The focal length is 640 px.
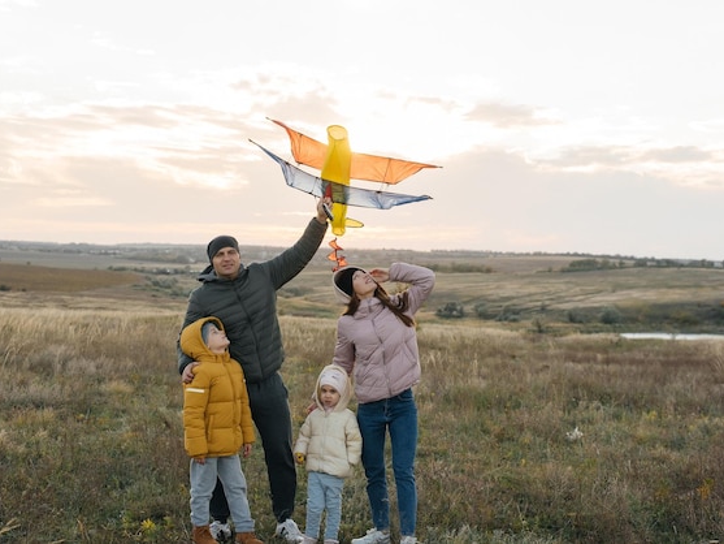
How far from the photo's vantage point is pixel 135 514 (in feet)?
16.2

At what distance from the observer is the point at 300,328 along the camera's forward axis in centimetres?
2076

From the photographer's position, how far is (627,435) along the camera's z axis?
7976 millimetres

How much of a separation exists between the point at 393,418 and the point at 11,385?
6743mm

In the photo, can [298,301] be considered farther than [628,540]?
Yes

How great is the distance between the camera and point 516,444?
7.55 m

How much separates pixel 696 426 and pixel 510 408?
96.0 inches

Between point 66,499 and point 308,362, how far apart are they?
8.14 meters

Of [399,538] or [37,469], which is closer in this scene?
[399,538]

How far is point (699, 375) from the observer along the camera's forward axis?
472 inches

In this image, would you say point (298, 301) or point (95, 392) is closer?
point (95, 392)

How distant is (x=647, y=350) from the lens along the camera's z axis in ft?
56.8

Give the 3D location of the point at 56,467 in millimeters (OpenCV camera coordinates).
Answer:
(-2754, 1764, 5713)

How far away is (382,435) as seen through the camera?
15.1 feet

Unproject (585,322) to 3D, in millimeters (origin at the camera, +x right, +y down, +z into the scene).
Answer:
(16570, 3711, 47343)

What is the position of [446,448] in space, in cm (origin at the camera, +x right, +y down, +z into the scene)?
(95, 199, 720)

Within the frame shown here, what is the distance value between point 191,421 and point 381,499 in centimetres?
150

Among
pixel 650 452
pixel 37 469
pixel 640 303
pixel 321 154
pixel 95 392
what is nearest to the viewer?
pixel 321 154

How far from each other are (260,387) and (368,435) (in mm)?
853

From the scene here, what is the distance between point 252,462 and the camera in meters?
6.45

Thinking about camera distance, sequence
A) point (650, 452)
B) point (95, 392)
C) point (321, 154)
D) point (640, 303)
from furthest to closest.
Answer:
point (640, 303), point (95, 392), point (650, 452), point (321, 154)

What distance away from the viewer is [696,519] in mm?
5068

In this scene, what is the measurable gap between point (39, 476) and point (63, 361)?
20.0 feet
